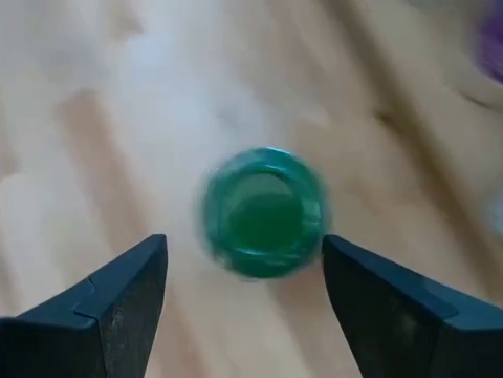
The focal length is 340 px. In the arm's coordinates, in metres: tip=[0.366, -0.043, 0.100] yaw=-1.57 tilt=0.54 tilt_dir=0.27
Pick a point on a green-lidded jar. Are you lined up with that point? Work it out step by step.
Green-lidded jar: pixel (271, 204)
Going straight down, the gripper lands at: (248, 248)
Offset right in the picture ≈ 0.008 m
Offset up in the picture ≈ 0.016 m
Picture right, in the arm's axes = (cos(yaw), sin(yaw)) = (cos(-1.57), sin(-1.57)) = (0.001, -1.000)
Picture up, in the arm's axes = (-sin(yaw), cos(yaw)) = (1.000, 0.001)
Move = offset right × picture right + offset up × picture up = 0.008 × (0.001, -1.000) + 0.016 × (1.000, 0.001) = (0.016, -0.008) m
Target = tip + move = (0.366, -0.043) + (0.016, -0.008) = (0.382, -0.051) m
Distance to move = √(0.016² + (-0.008)²) = 0.018 m
Lined up (within 0.02 m)? 0.018 < 0.02, so yes
